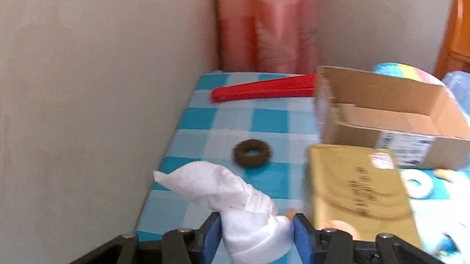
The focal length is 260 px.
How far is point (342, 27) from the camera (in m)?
1.001
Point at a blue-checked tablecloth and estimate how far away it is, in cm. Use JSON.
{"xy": [199, 122], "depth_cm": 37.8}
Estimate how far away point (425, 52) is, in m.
1.013
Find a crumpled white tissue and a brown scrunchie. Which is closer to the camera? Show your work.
Crumpled white tissue: pixel (240, 202), depth: about 14.0 cm
Brown scrunchie: pixel (251, 153), depth: about 32.5 cm
Depths: 14.0 < 32.5
Closer to the camera: crumpled white tissue
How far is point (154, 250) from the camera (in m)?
0.093
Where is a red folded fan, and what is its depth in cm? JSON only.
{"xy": [261, 91], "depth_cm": 41.7}
